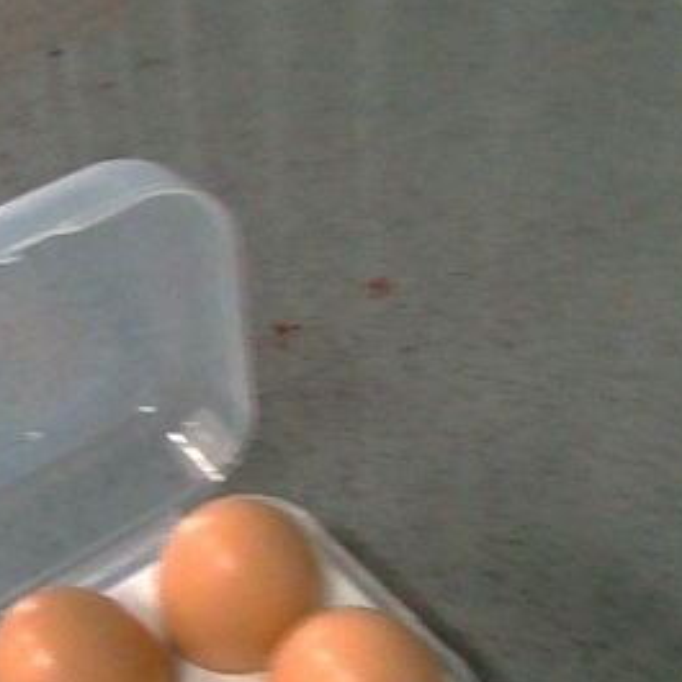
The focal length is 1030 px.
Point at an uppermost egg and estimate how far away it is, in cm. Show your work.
Pixel: (240, 577)
Endpoints: (177, 646), (289, 518)
Apparent size = sqrt((289 - 177)**2 + (646 - 518)**2) = 170 px
True size ~ 4.2 cm
Distance = focal length * true size / apparent size = 1030 * 4.2 / 170 = 25.4 cm
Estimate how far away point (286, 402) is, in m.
0.374
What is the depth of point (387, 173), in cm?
47.9
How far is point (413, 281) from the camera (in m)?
0.417
